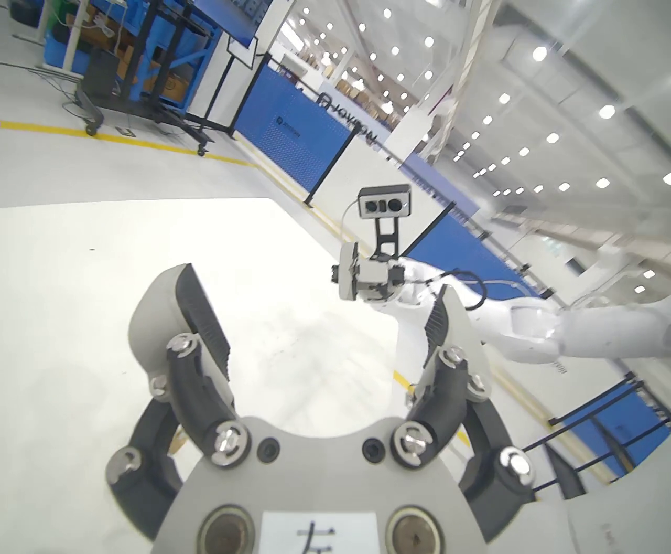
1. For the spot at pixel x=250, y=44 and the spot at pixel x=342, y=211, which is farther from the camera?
the spot at pixel x=342, y=211
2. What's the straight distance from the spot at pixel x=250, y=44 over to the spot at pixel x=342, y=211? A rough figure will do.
~1.9m
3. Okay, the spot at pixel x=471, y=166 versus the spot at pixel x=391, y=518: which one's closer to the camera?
the spot at pixel x=391, y=518
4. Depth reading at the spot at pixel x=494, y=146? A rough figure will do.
~5.2m
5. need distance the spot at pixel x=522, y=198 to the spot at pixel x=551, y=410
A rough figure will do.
~4.6m
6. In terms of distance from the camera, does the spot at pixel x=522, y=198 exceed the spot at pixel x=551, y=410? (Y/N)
Y
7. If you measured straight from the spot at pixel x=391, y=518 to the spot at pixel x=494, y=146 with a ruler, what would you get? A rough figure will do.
~6.9m
